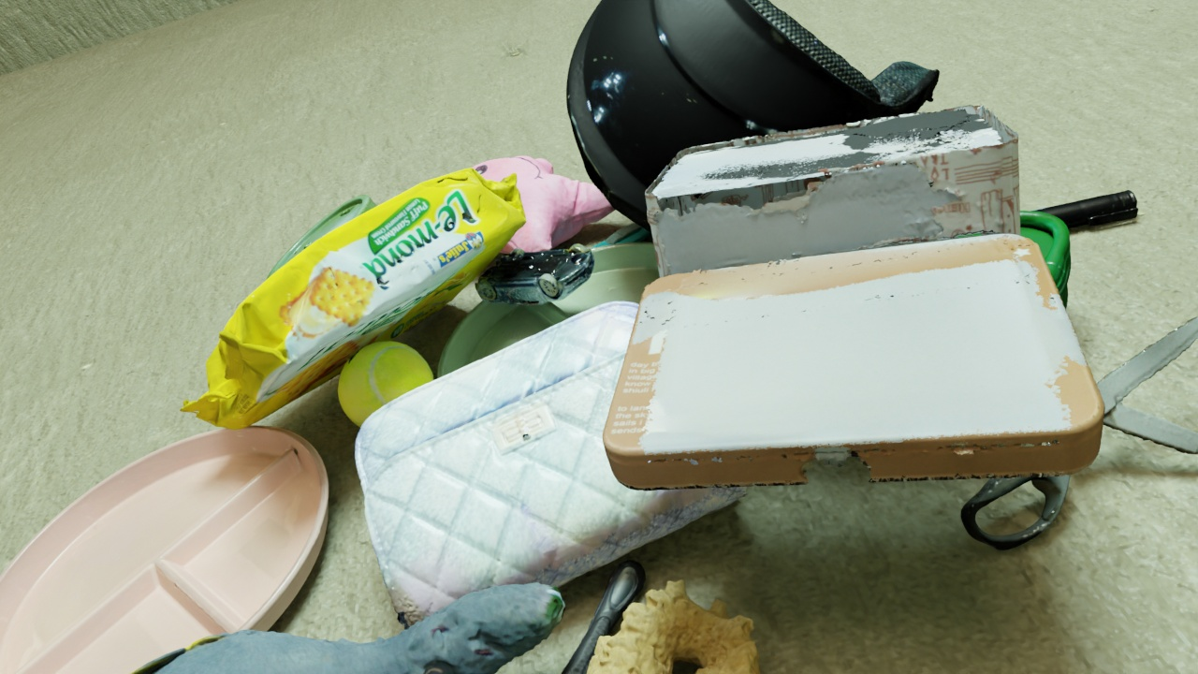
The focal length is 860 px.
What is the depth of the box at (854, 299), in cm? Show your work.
Edge pixels: (607, 412), (1103, 409)
Real size ~ 23.3 cm
Apparent size = sqrt((1103 - 607)**2 + (412 - 409)**2) = 496 px
Distance from the camera = focal length * real size / apparent size = 860 * 23.3 / 496 = 40.4 cm
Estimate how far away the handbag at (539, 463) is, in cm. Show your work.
Edge pixels: (405, 623), (702, 489)
Real size ~ 17.8 cm
Apparent size = sqrt((702 - 405)**2 + (623 - 489)**2) = 326 px
Distance from the camera = focal length * real size / apparent size = 860 * 17.8 / 326 = 47.0 cm
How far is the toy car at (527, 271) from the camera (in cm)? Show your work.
Edge pixels: (477, 281), (592, 272)
Real size ~ 8.6 cm
Apparent size = sqrt((592 - 477)**2 + (281 - 272)**2) = 115 px
Distance from the camera = focal length * real size / apparent size = 860 * 8.6 / 115 = 64.3 cm
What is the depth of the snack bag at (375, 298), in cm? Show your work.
Edge pixels: (181, 409), (518, 195)
Real size ~ 28.4 cm
Apparent size = sqrt((518 - 181)**2 + (409 - 195)**2) = 399 px
Distance from the camera = focal length * real size / apparent size = 860 * 28.4 / 399 = 61.2 cm
